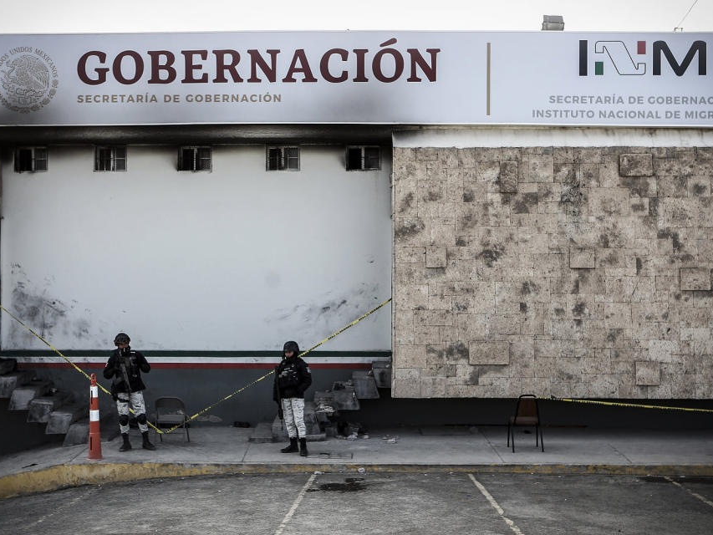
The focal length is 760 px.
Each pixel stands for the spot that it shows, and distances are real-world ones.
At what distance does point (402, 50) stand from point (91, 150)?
20.1 ft

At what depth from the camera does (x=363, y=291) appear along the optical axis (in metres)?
14.2

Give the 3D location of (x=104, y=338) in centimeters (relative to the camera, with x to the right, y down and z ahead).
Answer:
(-477, 135, 1436)

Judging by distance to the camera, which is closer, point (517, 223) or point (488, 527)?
point (488, 527)

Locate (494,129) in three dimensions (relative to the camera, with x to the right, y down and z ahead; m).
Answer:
(2.39, -2.40, 13.23)

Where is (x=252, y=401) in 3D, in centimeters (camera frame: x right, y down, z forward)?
(-194, 251, 1422)

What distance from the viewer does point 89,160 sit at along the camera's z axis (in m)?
14.4

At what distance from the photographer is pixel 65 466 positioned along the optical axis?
36.6 ft

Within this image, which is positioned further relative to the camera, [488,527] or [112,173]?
[112,173]

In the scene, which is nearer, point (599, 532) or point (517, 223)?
point (599, 532)

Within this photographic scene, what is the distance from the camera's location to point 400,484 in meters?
10.4

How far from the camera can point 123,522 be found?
8809 mm

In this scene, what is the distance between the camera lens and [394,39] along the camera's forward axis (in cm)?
1319

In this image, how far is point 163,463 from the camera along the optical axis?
11230 millimetres

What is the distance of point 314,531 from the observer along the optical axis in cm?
830

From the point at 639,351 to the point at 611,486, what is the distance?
3.31 metres

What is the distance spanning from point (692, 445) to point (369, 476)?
5629 millimetres

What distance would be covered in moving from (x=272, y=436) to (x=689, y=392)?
7087mm

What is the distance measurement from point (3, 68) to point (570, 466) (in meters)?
11.6

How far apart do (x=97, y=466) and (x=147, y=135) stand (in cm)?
586

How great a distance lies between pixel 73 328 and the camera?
14.4 metres
